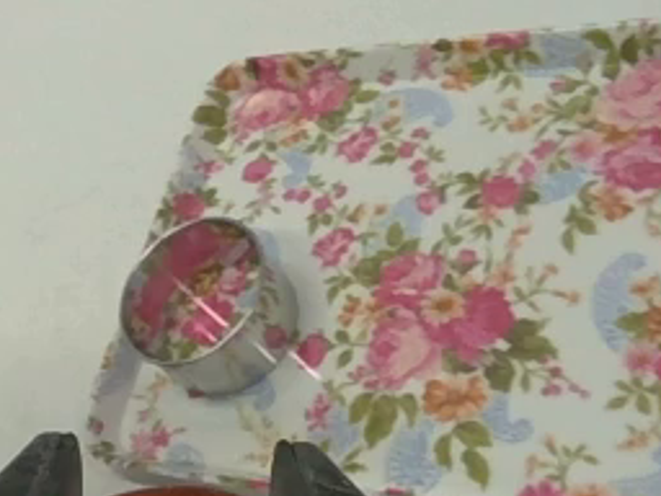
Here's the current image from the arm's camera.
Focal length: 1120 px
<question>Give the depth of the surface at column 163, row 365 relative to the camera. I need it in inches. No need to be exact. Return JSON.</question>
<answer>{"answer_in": 18}</answer>
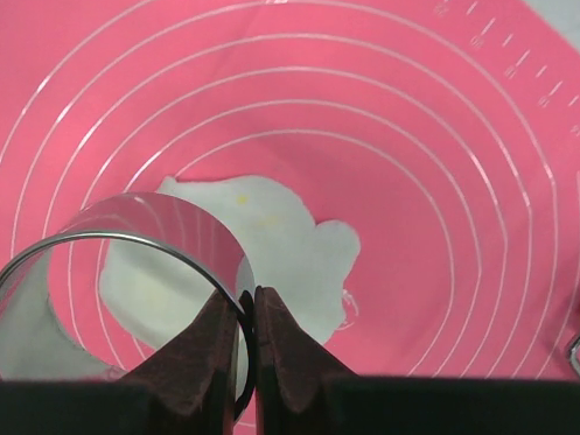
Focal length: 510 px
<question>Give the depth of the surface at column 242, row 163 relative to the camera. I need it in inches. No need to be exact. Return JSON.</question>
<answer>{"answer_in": 8}</answer>
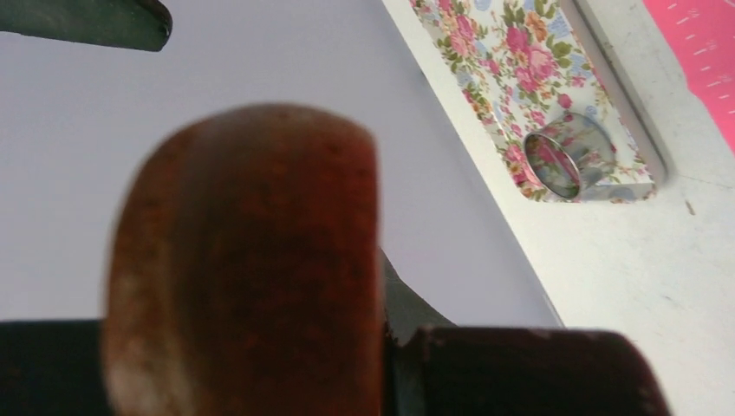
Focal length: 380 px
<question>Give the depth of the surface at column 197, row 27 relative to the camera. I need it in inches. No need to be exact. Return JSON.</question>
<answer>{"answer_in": 23}</answer>
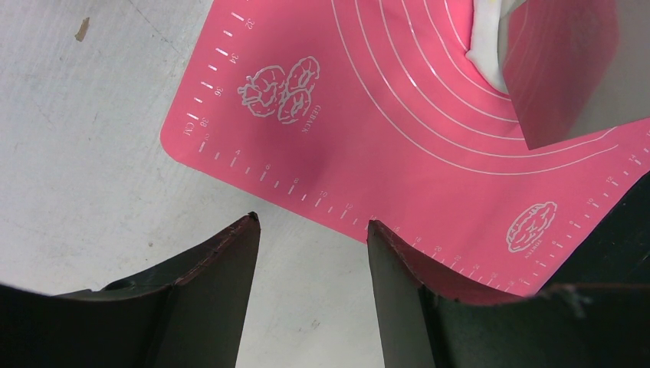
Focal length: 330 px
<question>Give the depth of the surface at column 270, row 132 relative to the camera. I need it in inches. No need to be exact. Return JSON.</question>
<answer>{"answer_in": 8}</answer>
